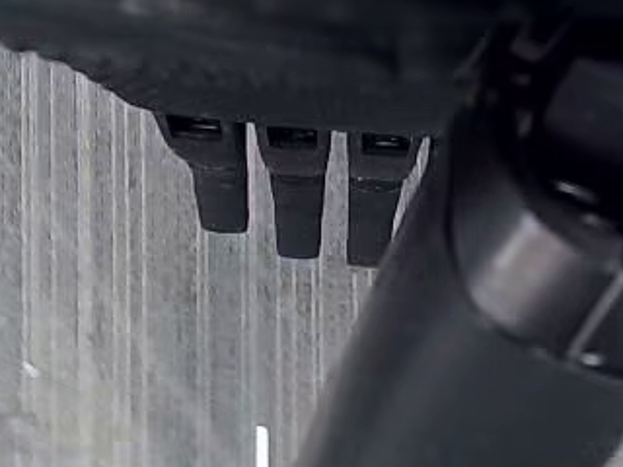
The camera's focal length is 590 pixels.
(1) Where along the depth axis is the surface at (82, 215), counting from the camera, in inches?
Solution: 25.5 in
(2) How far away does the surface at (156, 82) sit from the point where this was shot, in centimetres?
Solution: 7.8 cm
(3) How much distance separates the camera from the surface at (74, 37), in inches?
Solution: 2.7 in
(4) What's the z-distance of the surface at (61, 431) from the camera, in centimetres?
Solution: 62.2 cm
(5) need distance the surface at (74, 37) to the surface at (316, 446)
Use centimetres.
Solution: 5.6 cm
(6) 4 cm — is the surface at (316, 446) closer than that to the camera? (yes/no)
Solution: No
